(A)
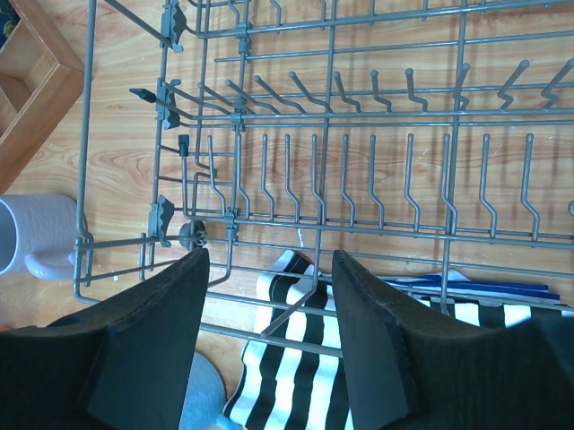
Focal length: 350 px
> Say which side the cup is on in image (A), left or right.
left
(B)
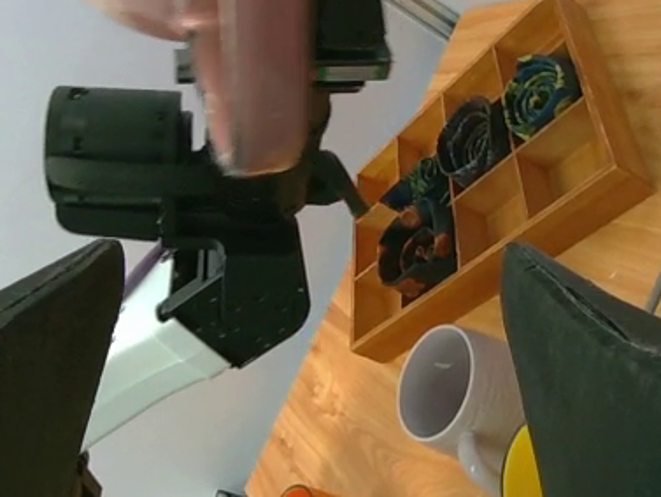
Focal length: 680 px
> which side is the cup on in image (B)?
right
